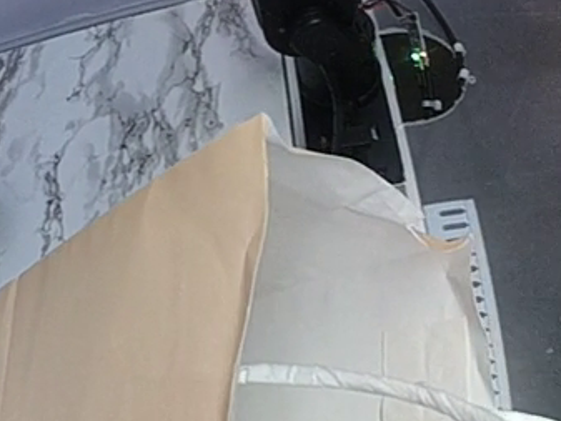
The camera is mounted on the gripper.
Tell me the distance from the viewpoint to point 54,210. Measure in cm.
45 cm

Tell me the distance from the viewpoint to point 367,2. Measure in cm.
48 cm

Tell me the distance from the viewpoint to point 267,9. Measure in cm.
33 cm

